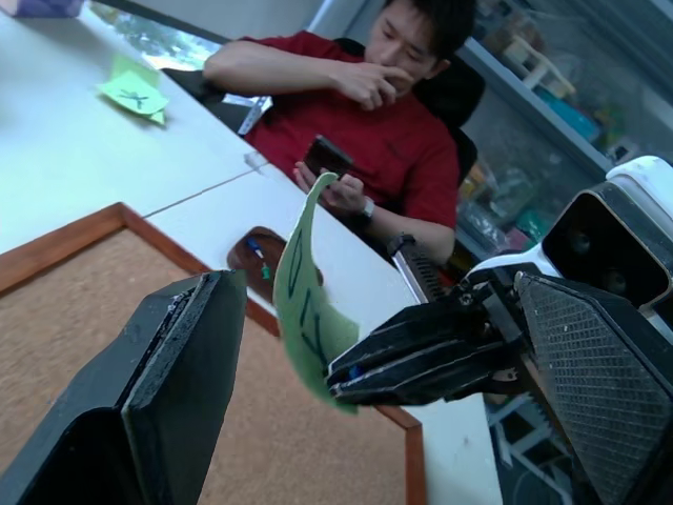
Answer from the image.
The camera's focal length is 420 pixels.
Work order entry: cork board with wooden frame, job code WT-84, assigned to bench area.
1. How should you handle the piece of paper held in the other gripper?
Grip it lightly by an edge so it doesn't crease or tear.
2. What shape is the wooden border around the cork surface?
Straight-sided with square corners
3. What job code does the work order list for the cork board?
WT-84
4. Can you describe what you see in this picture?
A black robotic gripper holds a curled green sticky note over a wood-framed cork board on a white table, while a man in a red top sits behind it looking at a phone.
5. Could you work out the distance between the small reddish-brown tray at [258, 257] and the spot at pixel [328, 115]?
20.8 in.
